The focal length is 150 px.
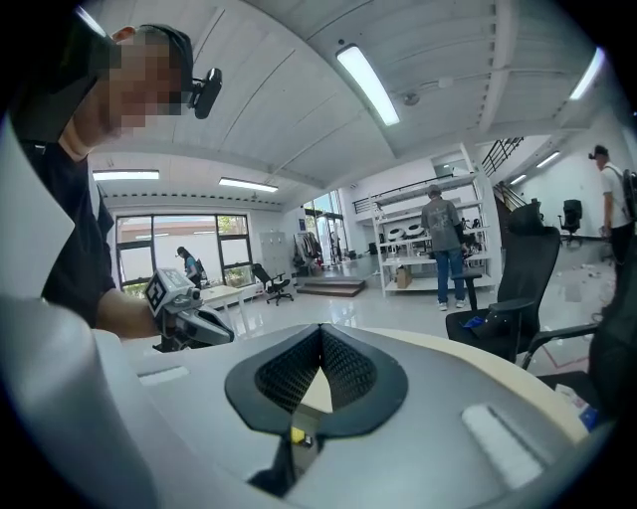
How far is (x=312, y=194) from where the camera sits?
416.1cm

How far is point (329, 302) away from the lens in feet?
10.04

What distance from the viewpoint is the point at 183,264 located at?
3.15 m

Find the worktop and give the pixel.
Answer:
[317, 393]

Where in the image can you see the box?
[311,421]

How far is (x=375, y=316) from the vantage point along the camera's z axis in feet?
6.90

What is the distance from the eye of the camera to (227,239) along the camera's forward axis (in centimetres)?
402.3

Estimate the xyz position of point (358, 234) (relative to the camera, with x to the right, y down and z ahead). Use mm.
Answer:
(1553, -694, 5743)

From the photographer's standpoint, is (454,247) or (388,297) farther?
(388,297)

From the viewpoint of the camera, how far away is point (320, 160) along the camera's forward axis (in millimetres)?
2819

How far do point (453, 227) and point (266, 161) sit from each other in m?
3.25

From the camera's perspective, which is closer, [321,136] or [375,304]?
[321,136]

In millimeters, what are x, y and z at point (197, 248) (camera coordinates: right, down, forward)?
(-3316, -102, 3441)

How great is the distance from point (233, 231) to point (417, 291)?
4985 mm

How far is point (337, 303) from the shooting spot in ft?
9.59

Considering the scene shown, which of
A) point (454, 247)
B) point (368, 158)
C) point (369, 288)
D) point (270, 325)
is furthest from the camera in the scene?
point (369, 288)

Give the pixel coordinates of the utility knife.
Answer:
(300,436)

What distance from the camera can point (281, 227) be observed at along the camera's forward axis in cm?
511.4

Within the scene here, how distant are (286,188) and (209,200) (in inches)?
83.34

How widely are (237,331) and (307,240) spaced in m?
3.74
